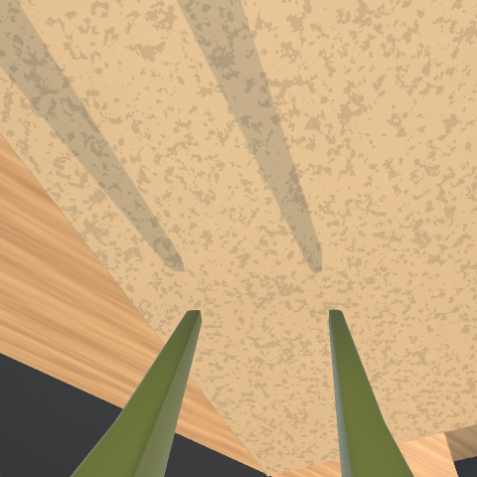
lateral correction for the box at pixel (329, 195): Right.
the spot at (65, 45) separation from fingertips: 3 inches.
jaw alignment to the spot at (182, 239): Left: 1 inch, up: 1 inch.
